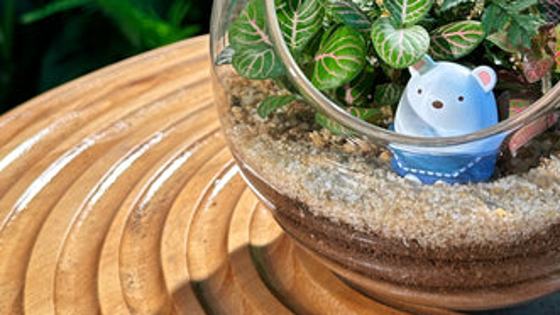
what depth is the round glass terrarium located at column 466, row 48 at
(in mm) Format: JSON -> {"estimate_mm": 450}
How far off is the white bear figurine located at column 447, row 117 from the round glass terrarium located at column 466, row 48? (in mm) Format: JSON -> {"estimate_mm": 22}
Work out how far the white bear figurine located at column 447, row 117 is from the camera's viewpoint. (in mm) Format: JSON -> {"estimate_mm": 441}
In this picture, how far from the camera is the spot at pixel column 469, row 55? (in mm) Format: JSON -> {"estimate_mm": 453}
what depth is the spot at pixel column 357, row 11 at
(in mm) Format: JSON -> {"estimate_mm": 457}
